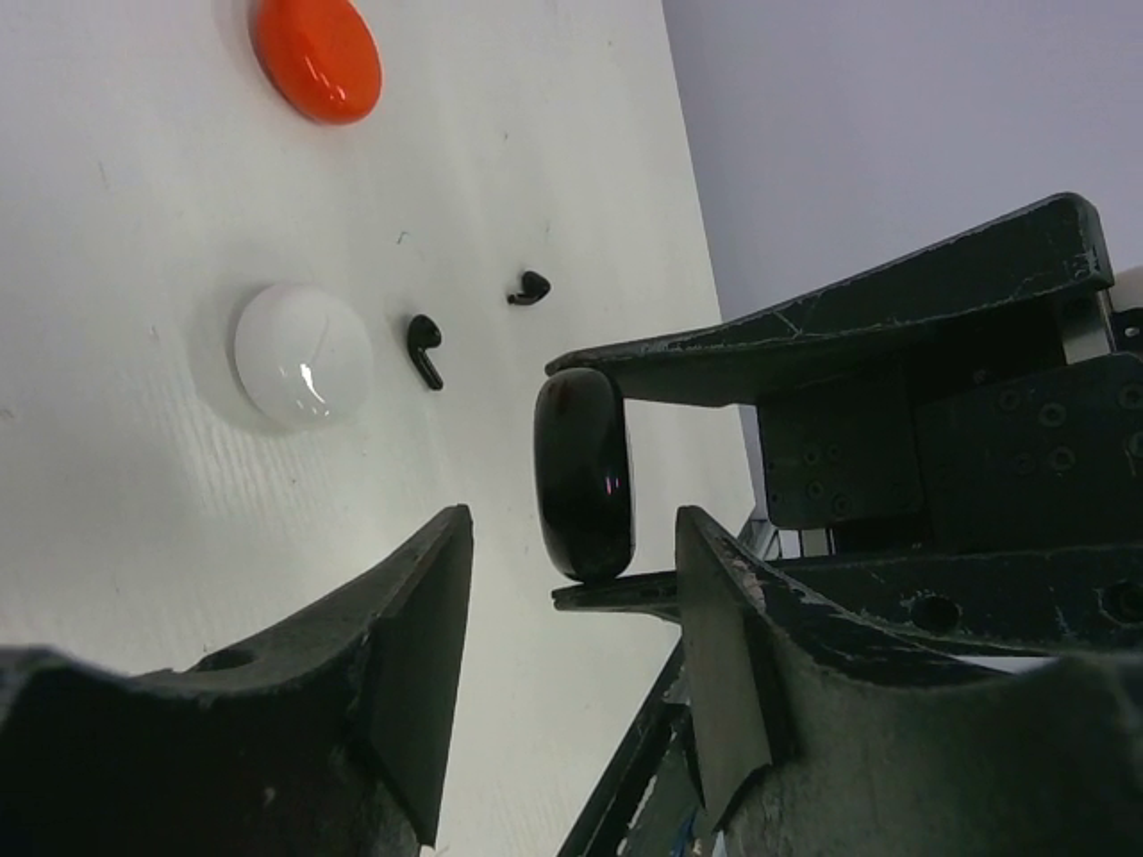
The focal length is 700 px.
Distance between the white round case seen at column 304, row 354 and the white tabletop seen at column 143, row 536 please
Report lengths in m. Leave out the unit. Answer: 0.068
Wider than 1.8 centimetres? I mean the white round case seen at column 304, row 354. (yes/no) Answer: Yes.
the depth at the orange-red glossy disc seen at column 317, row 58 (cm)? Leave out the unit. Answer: 23.7
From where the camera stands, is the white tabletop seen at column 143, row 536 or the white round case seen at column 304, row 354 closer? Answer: white tabletop
